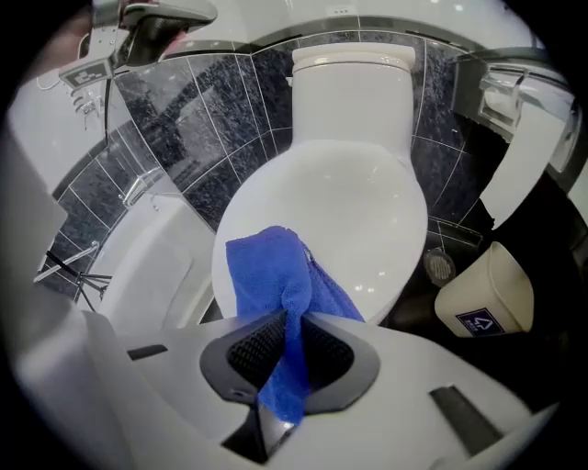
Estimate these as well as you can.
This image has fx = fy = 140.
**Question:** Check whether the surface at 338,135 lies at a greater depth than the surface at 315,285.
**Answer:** yes

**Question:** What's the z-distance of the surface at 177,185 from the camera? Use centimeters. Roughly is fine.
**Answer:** about 34 centimeters

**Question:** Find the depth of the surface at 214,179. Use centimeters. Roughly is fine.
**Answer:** about 45 centimeters

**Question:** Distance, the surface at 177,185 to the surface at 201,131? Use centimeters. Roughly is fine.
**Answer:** about 20 centimeters

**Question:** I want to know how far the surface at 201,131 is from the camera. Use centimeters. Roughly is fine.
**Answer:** about 34 centimeters

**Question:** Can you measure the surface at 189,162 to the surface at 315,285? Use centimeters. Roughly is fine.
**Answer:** about 51 centimeters

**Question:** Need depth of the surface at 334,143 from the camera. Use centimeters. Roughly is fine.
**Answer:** about 31 centimeters

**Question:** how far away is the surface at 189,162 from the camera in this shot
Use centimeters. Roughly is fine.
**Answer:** about 35 centimeters

